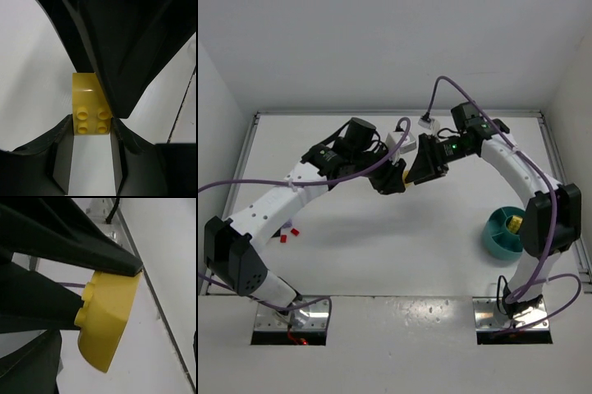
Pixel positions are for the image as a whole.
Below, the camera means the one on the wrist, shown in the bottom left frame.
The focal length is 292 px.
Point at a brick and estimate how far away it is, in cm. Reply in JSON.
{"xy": [106, 317], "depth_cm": 12.3}
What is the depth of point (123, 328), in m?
0.122
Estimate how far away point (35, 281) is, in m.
0.173
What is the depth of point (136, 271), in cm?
15.1
